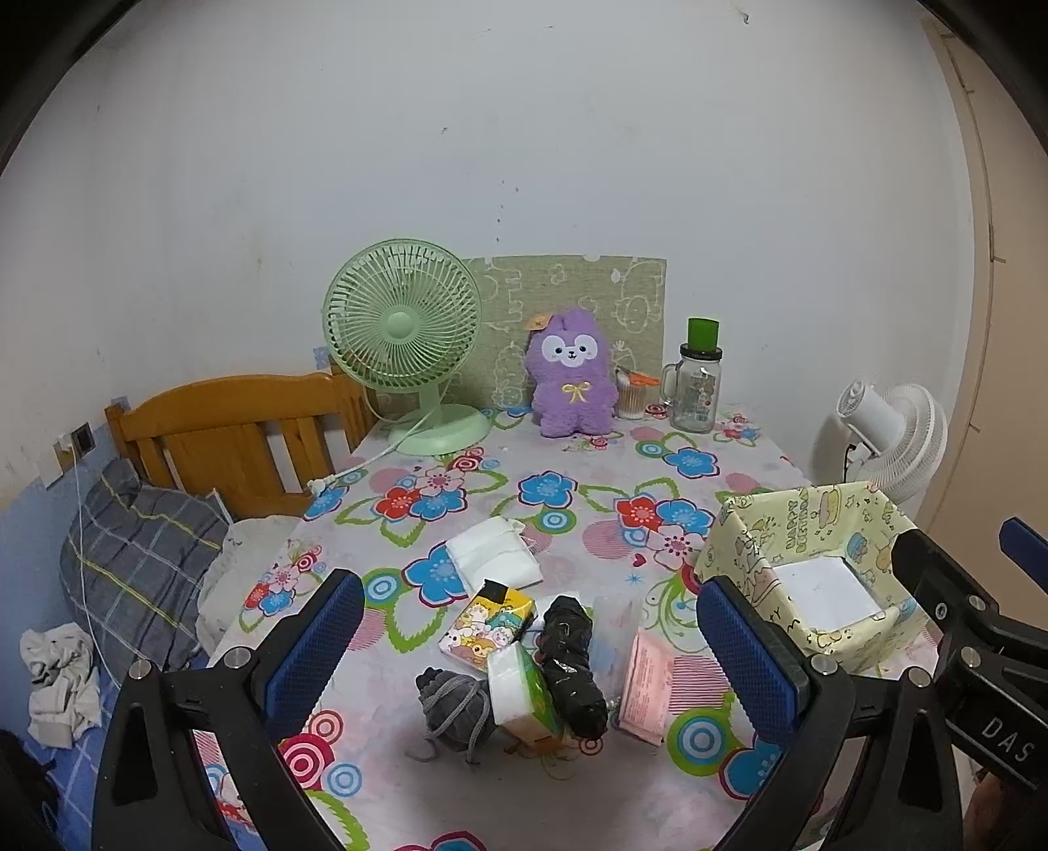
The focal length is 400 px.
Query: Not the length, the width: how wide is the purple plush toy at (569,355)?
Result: Probably around 0.122 meters.
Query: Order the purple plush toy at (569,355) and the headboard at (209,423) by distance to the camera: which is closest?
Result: It's the purple plush toy.
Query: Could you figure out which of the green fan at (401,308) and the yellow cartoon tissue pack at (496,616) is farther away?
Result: The green fan is further away.
